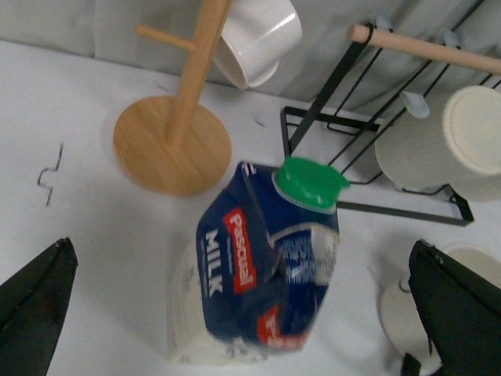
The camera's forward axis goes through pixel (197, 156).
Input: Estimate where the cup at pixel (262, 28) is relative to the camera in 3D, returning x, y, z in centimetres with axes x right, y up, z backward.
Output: (5.3, 10.5, -33.2)
